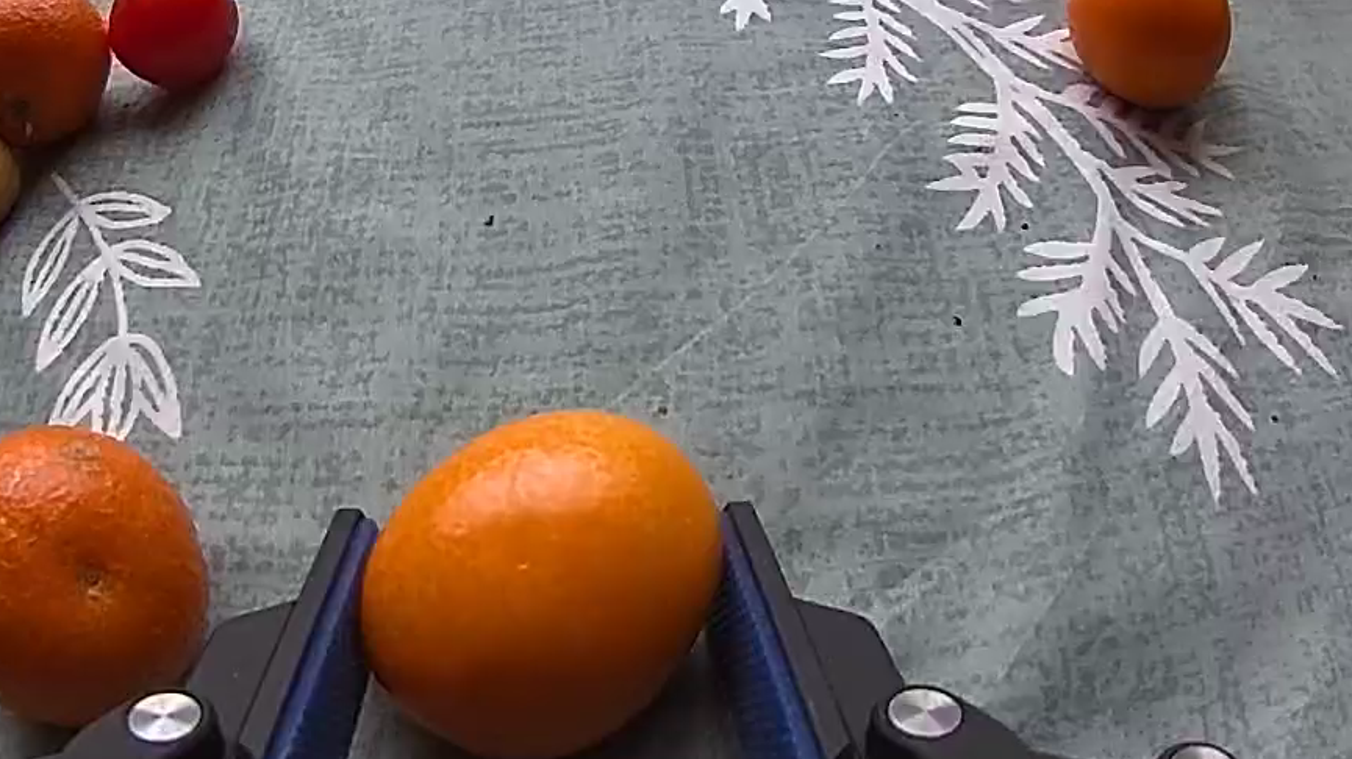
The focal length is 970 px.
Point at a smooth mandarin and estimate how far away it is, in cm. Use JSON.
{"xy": [543, 586], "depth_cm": 9.5}
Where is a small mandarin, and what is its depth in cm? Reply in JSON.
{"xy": [1148, 16], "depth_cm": 15.8}
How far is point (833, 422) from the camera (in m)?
0.137
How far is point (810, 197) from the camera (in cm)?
16.4
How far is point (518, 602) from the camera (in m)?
0.094
